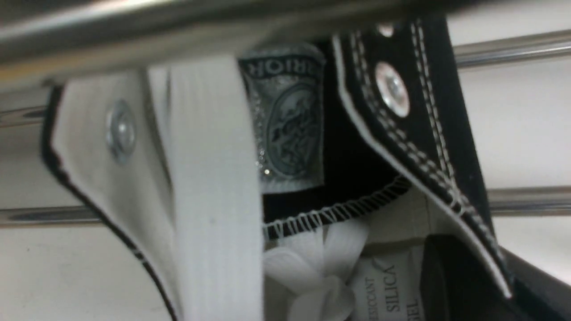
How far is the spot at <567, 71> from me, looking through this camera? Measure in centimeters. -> Roughly 22.4 centimeters.
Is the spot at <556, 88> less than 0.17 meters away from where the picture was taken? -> No
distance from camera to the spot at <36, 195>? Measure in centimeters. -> The spot at <36, 195> sits about 34.2 centimeters away.
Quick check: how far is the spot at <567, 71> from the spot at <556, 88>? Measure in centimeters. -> Close to 1.1 centimeters.
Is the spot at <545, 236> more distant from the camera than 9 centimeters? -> Yes
